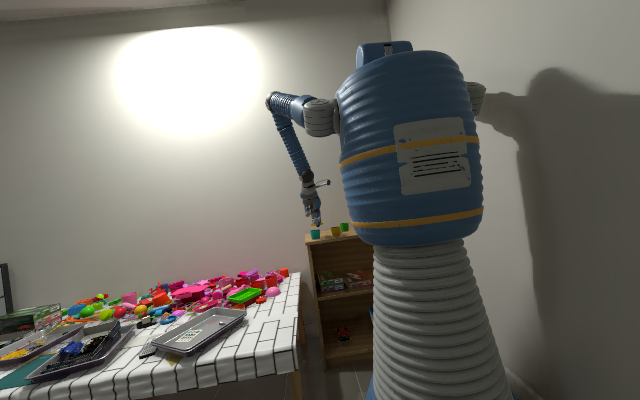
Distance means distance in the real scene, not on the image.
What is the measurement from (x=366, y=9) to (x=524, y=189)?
179.5 centimetres

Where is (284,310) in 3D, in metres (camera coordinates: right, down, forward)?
(-0.175, 0.543, 1.199)

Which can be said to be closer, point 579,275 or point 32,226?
point 579,275

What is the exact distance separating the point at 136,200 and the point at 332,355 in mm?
1728

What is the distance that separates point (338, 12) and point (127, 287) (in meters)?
2.61

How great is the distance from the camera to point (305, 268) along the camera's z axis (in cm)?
185.4

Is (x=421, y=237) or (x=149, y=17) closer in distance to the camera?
(x=421, y=237)

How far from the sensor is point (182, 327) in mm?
1095

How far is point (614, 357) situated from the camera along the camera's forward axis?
72.2cm

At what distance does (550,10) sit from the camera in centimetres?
76.5

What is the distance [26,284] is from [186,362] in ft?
5.99

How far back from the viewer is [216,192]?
5.984 ft

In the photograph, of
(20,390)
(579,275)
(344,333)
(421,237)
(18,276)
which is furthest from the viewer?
(18,276)

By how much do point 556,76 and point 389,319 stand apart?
3.114 feet

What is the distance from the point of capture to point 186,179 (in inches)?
71.37

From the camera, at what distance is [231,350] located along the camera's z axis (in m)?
0.91

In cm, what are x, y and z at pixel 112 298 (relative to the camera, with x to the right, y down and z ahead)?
(-150.7, 71.5, 177.1)

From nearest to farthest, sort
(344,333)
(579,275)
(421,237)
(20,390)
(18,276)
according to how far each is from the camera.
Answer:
(421,237) < (579,275) < (20,390) < (344,333) < (18,276)

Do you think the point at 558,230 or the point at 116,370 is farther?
the point at 116,370

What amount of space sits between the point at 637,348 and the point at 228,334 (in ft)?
4.33

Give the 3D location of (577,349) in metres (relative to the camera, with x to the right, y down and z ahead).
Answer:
(0.871, 0.506, 0.825)

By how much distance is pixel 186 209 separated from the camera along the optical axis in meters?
1.81

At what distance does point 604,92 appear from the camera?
66.1 centimetres
